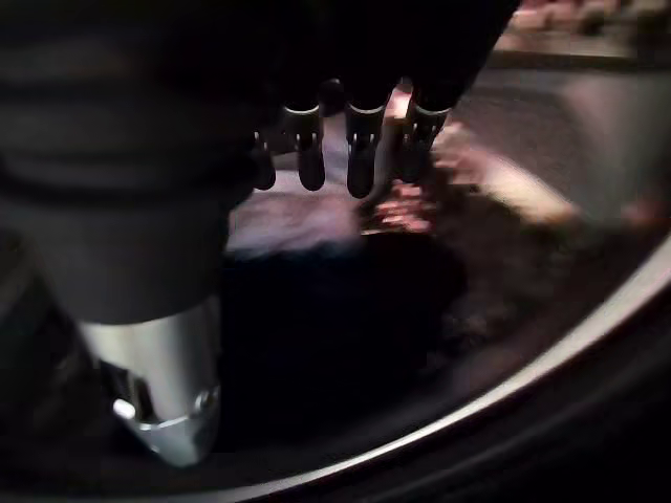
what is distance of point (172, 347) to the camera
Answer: 8 centimetres from the camera.
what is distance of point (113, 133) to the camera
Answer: 5 centimetres from the camera.
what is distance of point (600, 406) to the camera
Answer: 10 centimetres from the camera.
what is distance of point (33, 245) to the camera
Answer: 6 centimetres from the camera.
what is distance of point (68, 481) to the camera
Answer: 13 centimetres from the camera.
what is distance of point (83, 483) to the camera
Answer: 13 centimetres from the camera.
